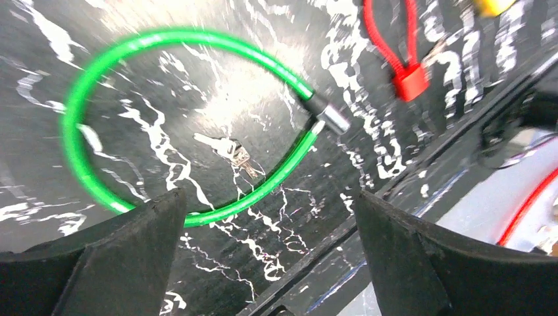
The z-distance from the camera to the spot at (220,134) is 11 inches.
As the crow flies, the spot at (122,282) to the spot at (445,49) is 17 inches.
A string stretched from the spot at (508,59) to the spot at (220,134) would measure 17 inches.
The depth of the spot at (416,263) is 3 inches.
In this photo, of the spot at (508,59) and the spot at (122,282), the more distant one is the spot at (508,59).
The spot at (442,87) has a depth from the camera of 15 inches.
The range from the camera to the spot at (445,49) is 14 inches.
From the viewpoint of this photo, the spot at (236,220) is 13 inches away.
